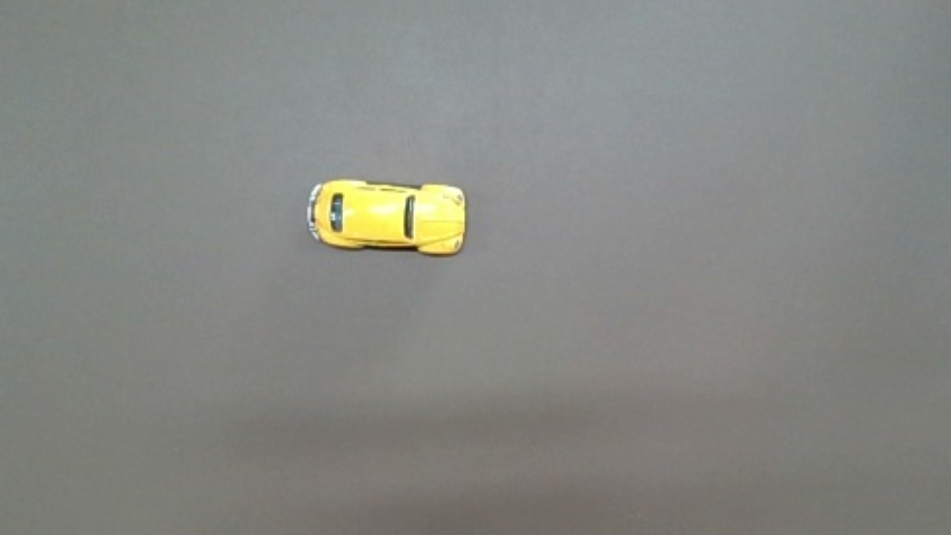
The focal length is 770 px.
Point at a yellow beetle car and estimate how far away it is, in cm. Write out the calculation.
Pixel: (353, 213)
Opposite edges: (307, 211), (464, 221)
Size in pixels = √((464 − 307)² + (221 − 211)²) = 157 px
Physical size ≈ 11.1 cm
Distance = focal length × physical size ÷ size in pixels = 770 × 11.1 ÷ 157 = 54.4 cm
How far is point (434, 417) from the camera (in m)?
0.58
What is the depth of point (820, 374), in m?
0.57
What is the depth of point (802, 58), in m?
0.53
